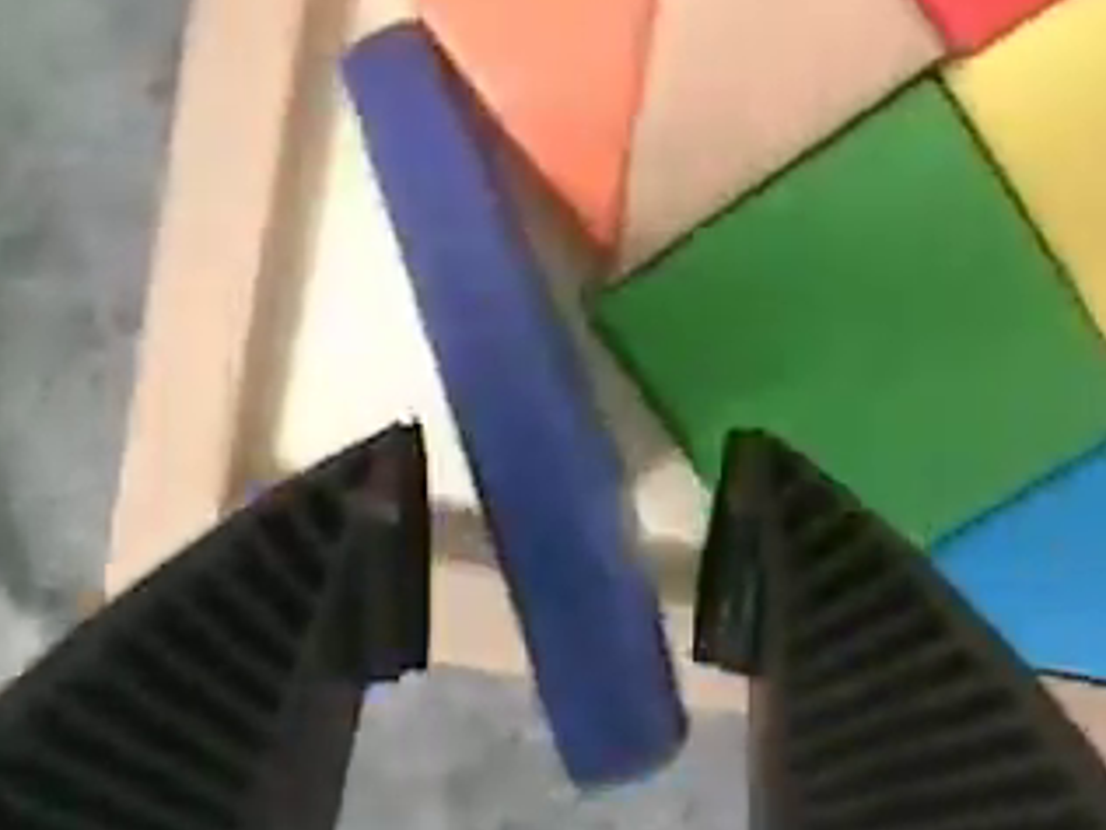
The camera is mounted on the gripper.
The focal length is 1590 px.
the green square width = 36 millimetres.
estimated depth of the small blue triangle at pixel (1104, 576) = 145 millimetres.
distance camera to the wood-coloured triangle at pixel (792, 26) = 138 millimetres.
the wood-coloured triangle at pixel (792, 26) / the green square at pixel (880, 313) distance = 27 millimetres.
